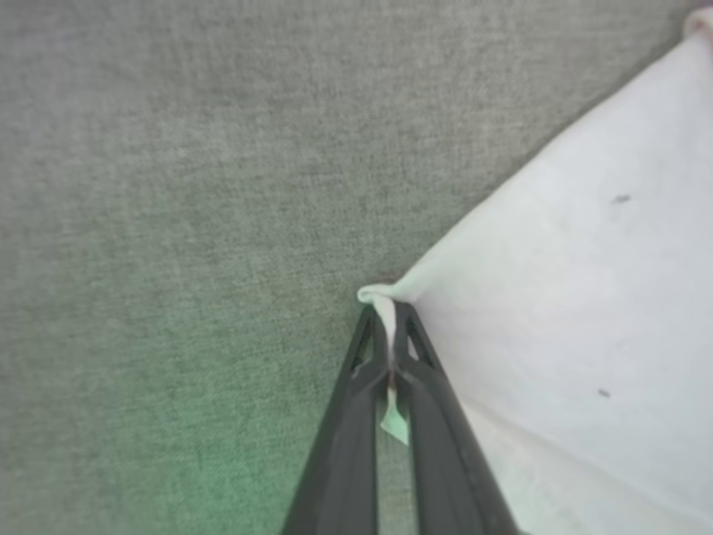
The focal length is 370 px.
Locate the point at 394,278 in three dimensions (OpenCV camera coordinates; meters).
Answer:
(0.010, 0.003, 0.101)

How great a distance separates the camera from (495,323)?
0.102 meters

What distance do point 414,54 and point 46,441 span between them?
0.151 m

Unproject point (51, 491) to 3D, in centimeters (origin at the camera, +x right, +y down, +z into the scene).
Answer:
(-9.1, 6.7, 11.4)

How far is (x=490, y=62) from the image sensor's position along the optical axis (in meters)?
0.094

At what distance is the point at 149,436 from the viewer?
11.0 cm

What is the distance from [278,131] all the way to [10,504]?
0.455 feet

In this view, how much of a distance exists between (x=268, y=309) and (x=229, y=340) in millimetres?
14

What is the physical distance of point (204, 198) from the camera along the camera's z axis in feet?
0.330

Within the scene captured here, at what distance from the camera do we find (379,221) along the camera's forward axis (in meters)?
0.099

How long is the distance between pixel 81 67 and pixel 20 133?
24mm

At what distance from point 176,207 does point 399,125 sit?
0.063 metres

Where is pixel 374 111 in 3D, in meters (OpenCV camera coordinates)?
(0.005, -0.041, 0.096)

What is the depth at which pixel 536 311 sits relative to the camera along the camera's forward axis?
104 millimetres

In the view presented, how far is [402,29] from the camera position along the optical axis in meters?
0.094

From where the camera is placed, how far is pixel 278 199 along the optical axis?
0.328 ft

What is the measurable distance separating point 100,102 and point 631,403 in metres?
0.174

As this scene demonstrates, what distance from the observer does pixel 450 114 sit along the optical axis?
0.096 metres
